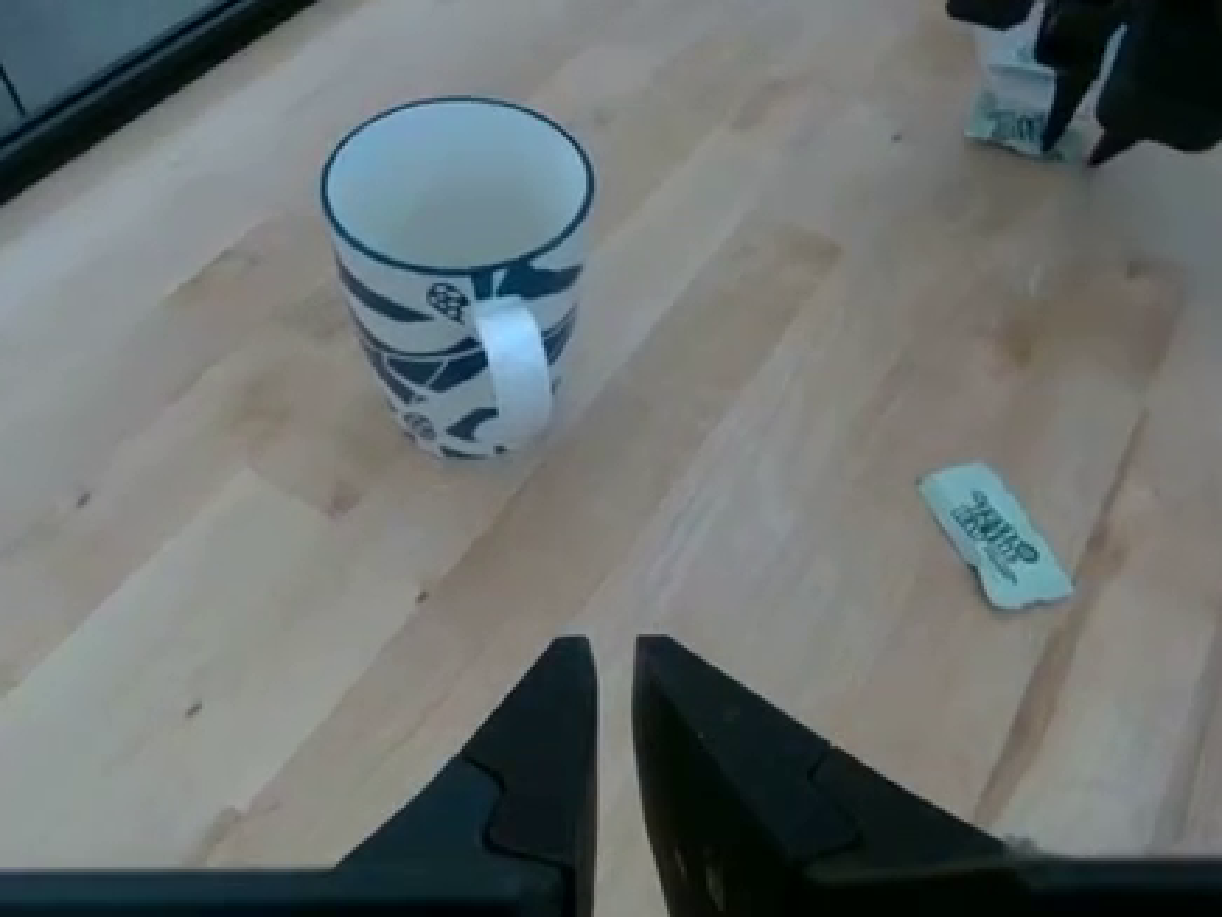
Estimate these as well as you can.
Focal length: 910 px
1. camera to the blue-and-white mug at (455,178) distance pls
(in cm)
31.6 centimeters
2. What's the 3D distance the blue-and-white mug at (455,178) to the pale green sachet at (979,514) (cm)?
23.2 centimeters
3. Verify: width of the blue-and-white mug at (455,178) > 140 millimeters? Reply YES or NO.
NO
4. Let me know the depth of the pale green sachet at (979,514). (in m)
0.345 meters
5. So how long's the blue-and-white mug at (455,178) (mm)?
123 millimeters
